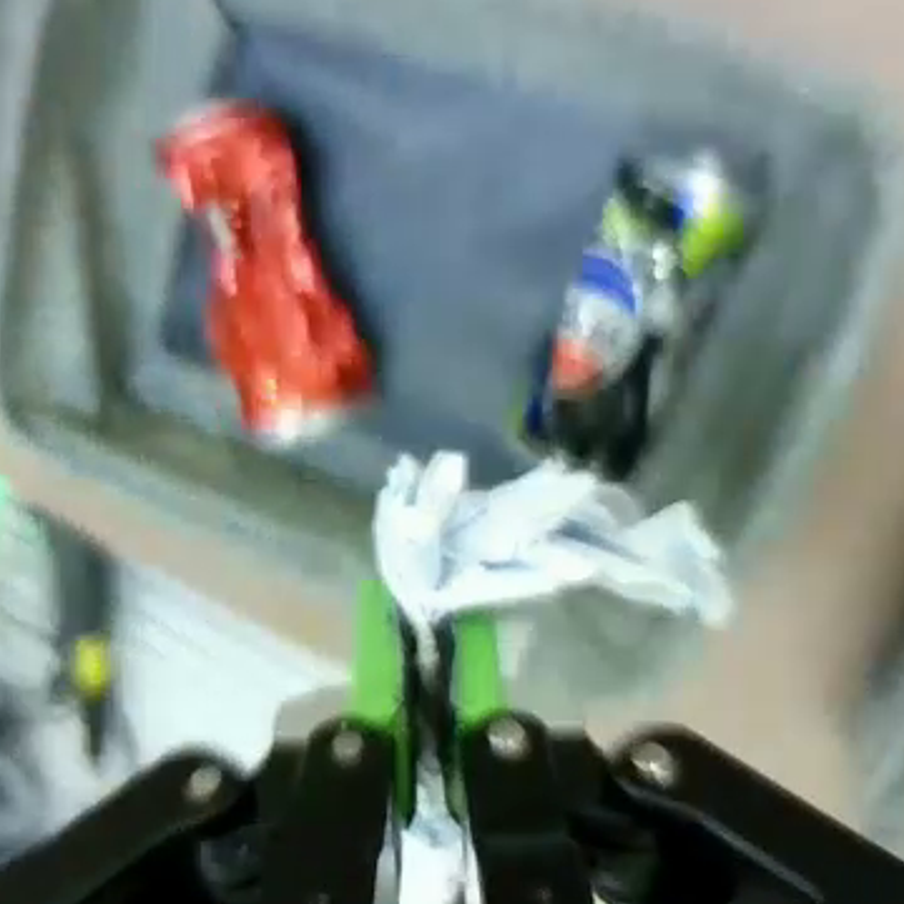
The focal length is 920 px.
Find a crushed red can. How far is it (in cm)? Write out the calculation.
Position in the image: (285, 340)
Endpoints: (202, 109), (319, 430)
Span in the image = √((319 − 202)² + (430 − 109)²) = 342 px
Actual span ≈ 12.5 cm
Distance = focal length × actual span / span in the image = 920 × 12.5 / 342 = 33.6 cm
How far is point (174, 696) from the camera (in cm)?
68.0
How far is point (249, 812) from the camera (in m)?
0.098
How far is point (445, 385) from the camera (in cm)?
35.8
